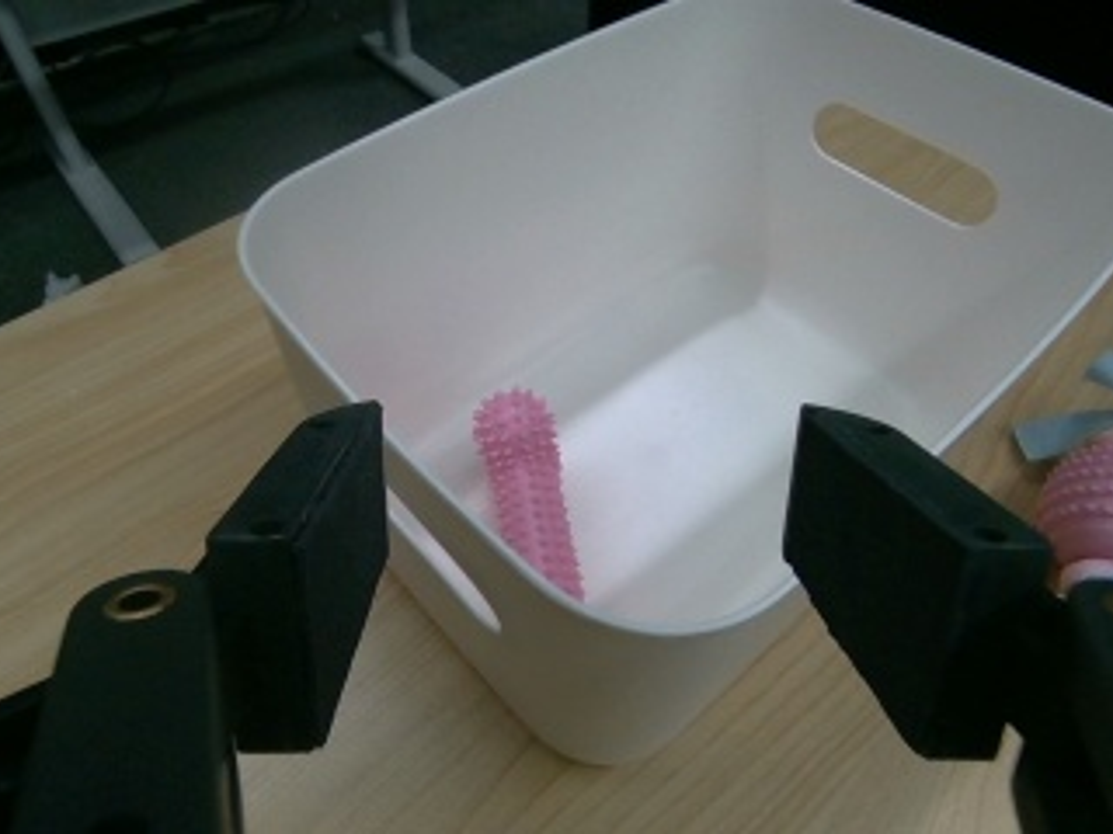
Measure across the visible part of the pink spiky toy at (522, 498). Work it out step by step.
True span ≈ 2.5 cm
Edges: (497, 503), (562, 492)
Apparent span = √((562 - 497)² + (503 - 492)²) = 66 px
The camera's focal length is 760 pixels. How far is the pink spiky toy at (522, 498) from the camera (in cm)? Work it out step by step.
Depth = focal length · true span / apparent span = 760 · 2.5 / 66 = 28.8 cm
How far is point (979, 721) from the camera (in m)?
0.072
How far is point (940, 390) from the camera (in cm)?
33.7
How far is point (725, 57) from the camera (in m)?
0.323
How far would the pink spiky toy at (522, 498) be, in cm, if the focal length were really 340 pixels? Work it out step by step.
Depth = focal length · true span / apparent span = 340 · 2.5 / 66 = 12.9 cm
